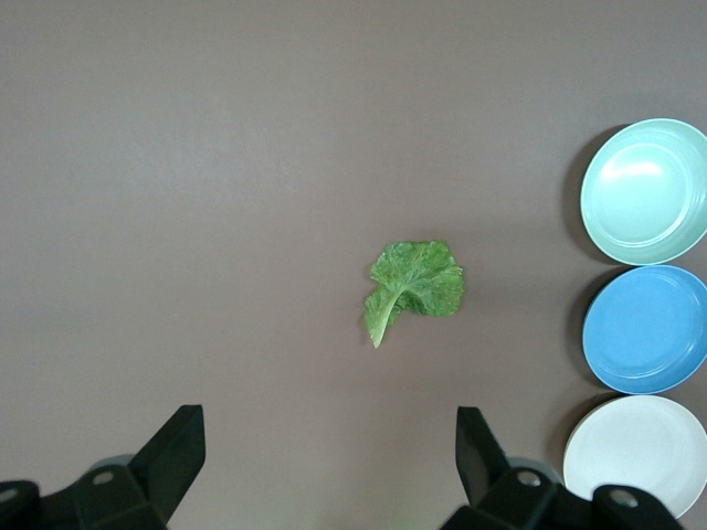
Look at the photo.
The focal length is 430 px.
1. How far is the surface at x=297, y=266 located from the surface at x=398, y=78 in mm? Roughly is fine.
approx 289 mm
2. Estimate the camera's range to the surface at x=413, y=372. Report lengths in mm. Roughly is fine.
The depth is 644 mm.
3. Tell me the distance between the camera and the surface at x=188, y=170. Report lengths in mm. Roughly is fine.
The depth is 579 mm.
